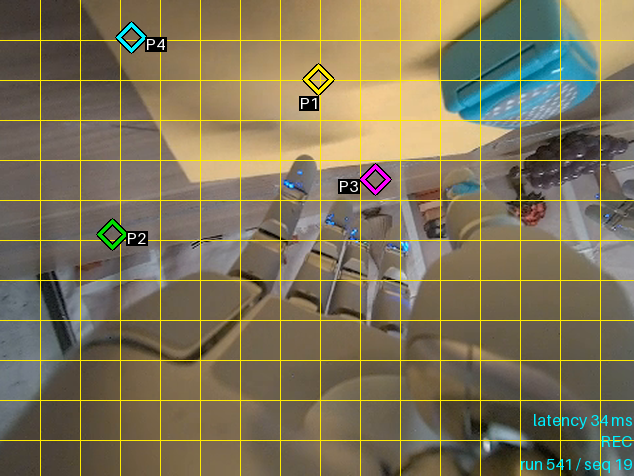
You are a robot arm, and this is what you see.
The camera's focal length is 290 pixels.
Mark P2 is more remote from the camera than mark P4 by thirty centimetres.
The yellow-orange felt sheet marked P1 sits thirteen centimetres from the camera.
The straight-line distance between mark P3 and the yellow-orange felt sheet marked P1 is twenty-three centimetres.
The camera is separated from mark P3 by thirty-six centimetres.
